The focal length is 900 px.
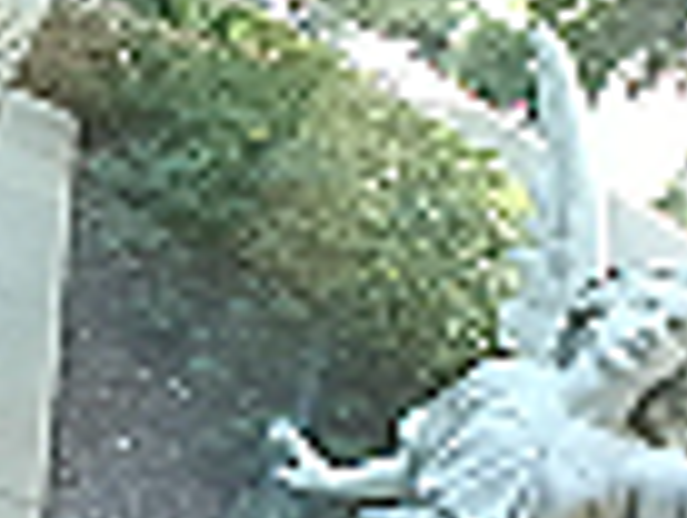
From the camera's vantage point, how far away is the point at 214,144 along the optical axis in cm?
50.8

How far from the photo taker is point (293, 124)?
1.675 feet

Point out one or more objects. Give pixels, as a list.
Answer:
- pale winged statue (462,493)

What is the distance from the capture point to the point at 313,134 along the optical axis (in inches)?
20.28

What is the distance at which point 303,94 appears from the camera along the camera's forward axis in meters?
0.50

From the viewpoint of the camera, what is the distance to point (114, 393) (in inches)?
26.28
